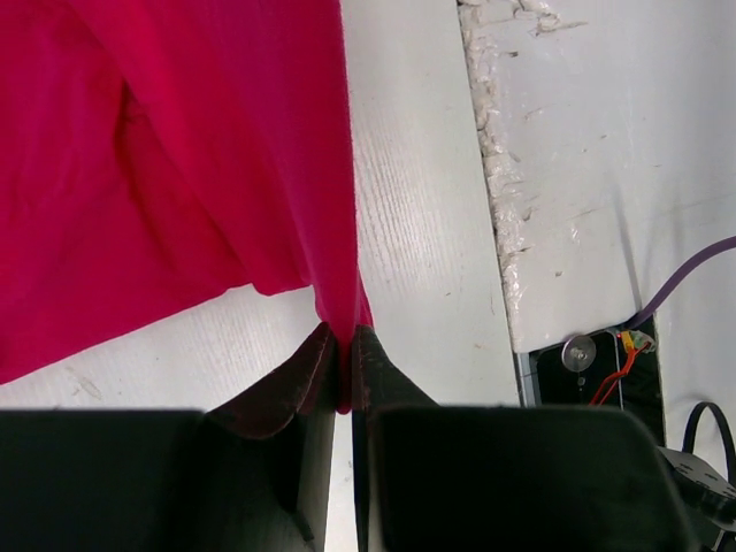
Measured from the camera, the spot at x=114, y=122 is 25 cm away.
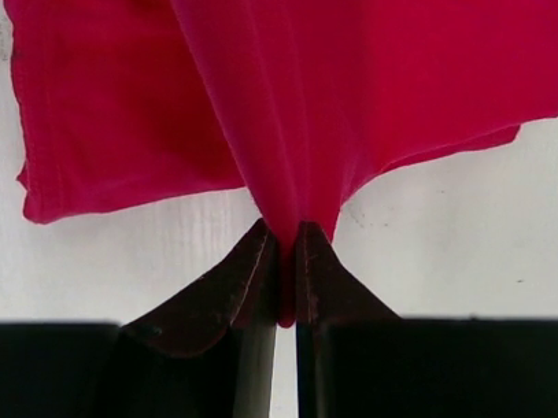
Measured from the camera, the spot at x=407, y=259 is 27 cm away.
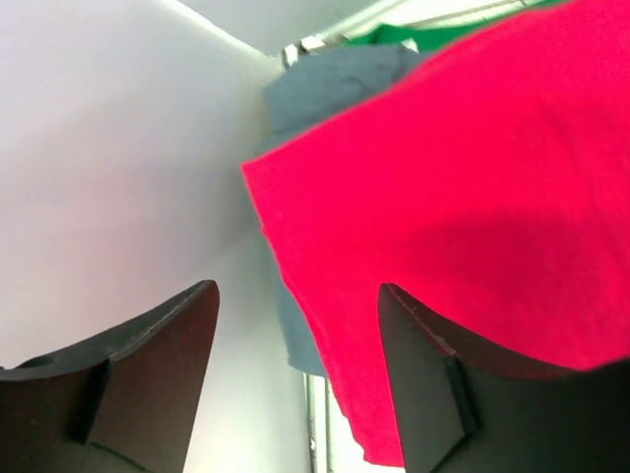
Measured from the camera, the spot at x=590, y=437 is 5 cm away.
